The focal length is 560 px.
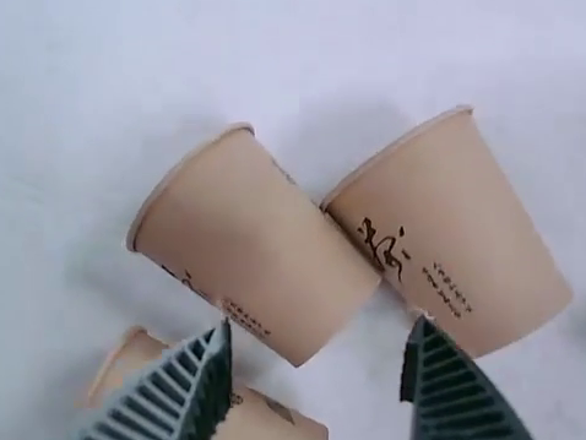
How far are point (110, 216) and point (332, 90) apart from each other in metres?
0.120

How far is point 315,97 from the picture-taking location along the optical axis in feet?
0.879

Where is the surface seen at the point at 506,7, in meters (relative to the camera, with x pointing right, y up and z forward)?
(0.103, 0.102, 0.281)

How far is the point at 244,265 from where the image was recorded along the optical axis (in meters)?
0.191

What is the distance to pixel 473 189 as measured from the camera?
0.208m

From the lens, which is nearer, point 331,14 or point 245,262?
point 245,262

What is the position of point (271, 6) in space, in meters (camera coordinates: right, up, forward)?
(-0.011, 0.104, 0.273)

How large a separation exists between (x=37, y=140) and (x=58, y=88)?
27mm

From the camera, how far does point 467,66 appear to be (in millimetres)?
277

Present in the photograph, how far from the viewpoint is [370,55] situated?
27.5 cm

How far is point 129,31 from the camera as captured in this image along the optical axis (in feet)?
0.868

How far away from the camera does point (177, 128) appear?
0.846ft

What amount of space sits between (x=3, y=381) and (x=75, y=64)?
14.9 cm

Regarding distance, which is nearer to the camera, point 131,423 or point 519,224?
point 131,423

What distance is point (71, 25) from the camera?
26.3cm

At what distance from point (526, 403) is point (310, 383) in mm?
92

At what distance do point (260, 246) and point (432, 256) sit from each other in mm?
62

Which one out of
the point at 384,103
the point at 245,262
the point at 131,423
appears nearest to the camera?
the point at 131,423

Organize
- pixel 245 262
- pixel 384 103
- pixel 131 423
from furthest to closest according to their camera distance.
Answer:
1. pixel 384 103
2. pixel 245 262
3. pixel 131 423

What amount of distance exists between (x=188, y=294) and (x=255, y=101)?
0.315 ft

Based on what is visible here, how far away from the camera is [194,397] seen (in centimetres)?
10.6

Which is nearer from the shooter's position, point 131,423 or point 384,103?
point 131,423

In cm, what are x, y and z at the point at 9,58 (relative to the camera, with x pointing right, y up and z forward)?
(-13.6, 7.8, 25.9)
